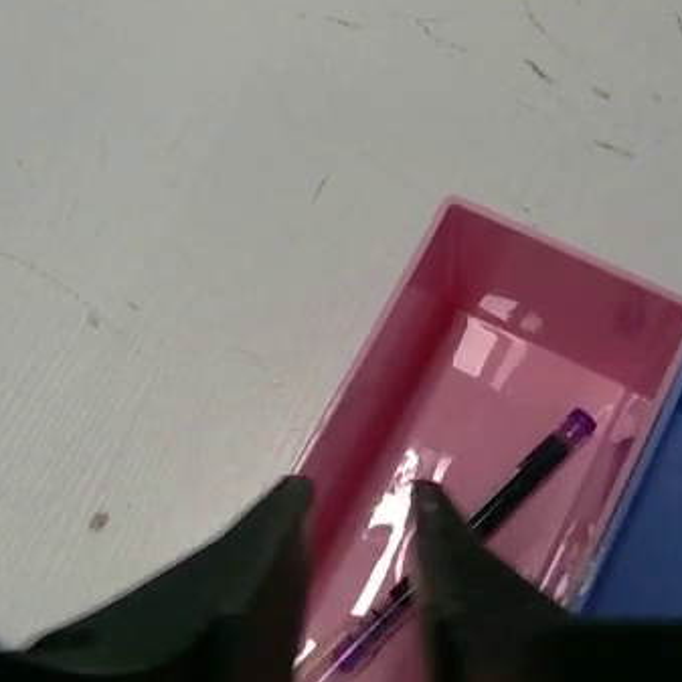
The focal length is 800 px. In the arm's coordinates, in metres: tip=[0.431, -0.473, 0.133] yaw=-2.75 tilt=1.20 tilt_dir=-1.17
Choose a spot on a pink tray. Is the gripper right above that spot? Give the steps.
Pink tray: pixel (454, 268)
Spot straight below the gripper: (387, 567)
Offset right in the picture: about 0.023 m
Offset up in the picture: about 0.087 m
Picture right, in the arm's axes = (cos(yaw), sin(yaw)) = (cos(-2.75), sin(-2.75)) = (-0.924, -0.382)
Picture up, in the arm's axes = (-sin(yaw), cos(yaw)) = (0.382, -0.924)
Move = offset right * picture right + offset up * picture up = 0.023 * (-0.924, -0.382) + 0.087 * (0.382, -0.924) = (0.012, -0.089) m
New position = tip + move = (0.431, -0.473) + (0.012, -0.089) = (0.443, -0.562) m
Length of the move = sqrt(0.012^2 + (-0.089)^2) = 0.090 m
Lined up (within 0.02 m)? 0.090 >= 0.02, so no
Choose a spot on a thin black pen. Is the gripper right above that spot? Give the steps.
Thin black pen: pixel (535, 464)
Spot straight below the gripper: (387, 567)
Offset right in the picture: about 0.049 m
Offset up in the picture: about 0.032 m
Picture right, in the arm's axes = (cos(yaw), sin(yaw)) = (cos(-2.75), sin(-2.75)) = (-0.924, -0.382)
Picture up, in the arm's axes = (-sin(yaw), cos(yaw)) = (0.382, -0.924)
Move = offset right * picture right + offset up * picture up = 0.049 * (-0.924, -0.382) + 0.032 * (0.382, -0.924) = (-0.033, -0.048) m
New position = tip + move = (0.431, -0.473) + (-0.033, -0.048) = (0.398, -0.521) m
Length of the move = sqrt((-0.033)^2 + (-0.048)^2) = 0.058 m
Lined up (within 0.02 m)? 0.058 >= 0.02, so no
